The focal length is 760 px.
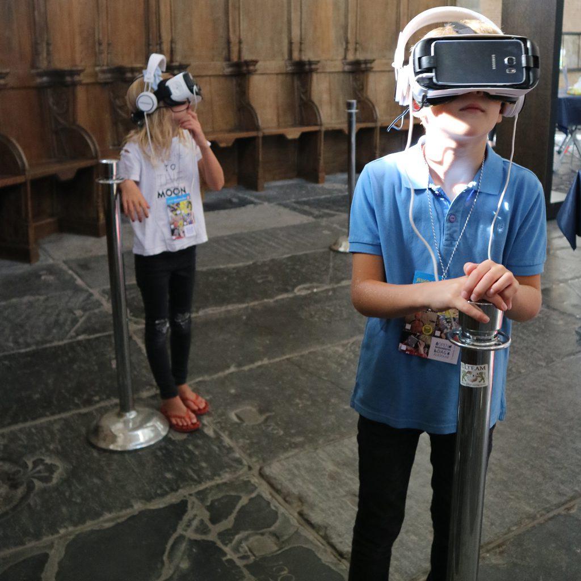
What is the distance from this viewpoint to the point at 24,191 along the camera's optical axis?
18.4 ft

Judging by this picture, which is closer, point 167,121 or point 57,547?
point 57,547

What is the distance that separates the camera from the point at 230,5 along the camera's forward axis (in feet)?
25.8

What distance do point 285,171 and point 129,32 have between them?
2.39 meters

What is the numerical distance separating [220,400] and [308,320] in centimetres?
113

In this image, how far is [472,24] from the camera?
149cm

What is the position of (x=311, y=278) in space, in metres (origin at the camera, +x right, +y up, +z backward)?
(0.15, 0.08, -5.21)

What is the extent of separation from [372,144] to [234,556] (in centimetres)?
726

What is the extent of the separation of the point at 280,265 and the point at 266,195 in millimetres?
2615

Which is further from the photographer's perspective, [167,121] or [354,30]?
[354,30]

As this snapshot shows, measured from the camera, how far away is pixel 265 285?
5.06 metres

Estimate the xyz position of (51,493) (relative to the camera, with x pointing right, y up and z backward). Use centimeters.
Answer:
(-85, -73, -273)

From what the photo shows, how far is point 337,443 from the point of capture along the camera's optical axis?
3.05 m

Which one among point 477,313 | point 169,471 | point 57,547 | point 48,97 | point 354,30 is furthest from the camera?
point 354,30

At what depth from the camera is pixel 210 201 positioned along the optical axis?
7.67 metres

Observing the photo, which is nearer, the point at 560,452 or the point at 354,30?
the point at 560,452

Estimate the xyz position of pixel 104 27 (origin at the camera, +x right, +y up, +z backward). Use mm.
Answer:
(-1689, 2391, -6949)

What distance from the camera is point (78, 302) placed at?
4734 millimetres

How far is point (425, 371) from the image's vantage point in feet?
5.30

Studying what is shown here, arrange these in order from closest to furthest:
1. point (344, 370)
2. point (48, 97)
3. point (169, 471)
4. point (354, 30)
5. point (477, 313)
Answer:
point (477, 313) → point (169, 471) → point (344, 370) → point (48, 97) → point (354, 30)

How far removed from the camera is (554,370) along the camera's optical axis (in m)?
3.74

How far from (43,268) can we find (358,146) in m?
4.90

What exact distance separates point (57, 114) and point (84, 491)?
14.9ft
